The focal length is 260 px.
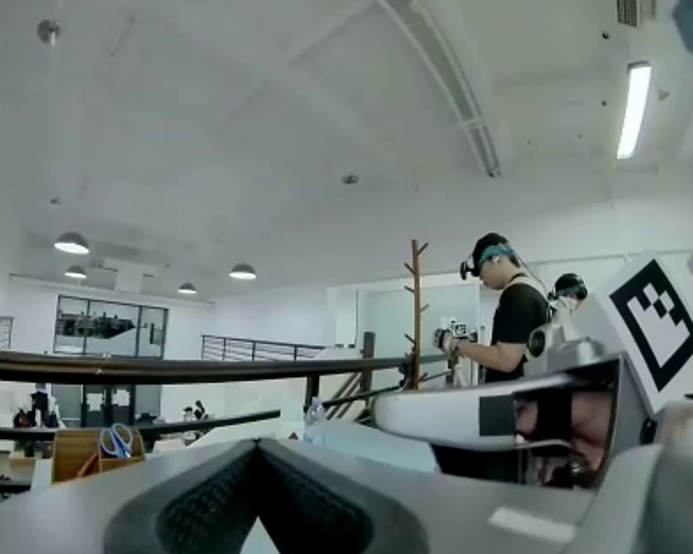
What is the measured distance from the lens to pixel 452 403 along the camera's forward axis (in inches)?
4.52

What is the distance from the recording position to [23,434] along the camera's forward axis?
0.28 meters

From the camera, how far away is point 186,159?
2980 millimetres

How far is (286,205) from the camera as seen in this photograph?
441.6 centimetres

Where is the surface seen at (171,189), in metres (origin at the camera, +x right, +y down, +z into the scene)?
(-2.532, -1.430, 3.398)

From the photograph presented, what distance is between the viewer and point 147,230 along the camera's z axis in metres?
4.08

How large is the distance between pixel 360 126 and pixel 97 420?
809.7cm

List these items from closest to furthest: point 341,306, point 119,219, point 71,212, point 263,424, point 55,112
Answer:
point 263,424
point 55,112
point 71,212
point 119,219
point 341,306

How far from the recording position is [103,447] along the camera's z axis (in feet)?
1.02

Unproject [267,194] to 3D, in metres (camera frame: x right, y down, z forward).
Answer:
(-1.198, -1.336, 4.076)

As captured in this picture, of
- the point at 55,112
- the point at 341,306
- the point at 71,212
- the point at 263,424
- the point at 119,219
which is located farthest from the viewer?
the point at 341,306

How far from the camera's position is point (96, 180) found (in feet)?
8.45

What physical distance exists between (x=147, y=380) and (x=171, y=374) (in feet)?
0.26

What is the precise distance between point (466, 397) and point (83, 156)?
4.11m

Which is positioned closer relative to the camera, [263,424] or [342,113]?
[263,424]

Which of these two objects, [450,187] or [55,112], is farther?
[450,187]

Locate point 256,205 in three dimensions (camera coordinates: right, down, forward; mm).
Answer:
(-1449, -1239, 4278)

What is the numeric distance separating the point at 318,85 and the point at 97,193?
3.42 m

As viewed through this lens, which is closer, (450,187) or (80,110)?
(80,110)

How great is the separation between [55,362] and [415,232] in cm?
464.1

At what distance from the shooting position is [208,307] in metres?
5.68

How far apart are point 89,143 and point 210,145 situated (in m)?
1.53

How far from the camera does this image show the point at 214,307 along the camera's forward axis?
5723 millimetres
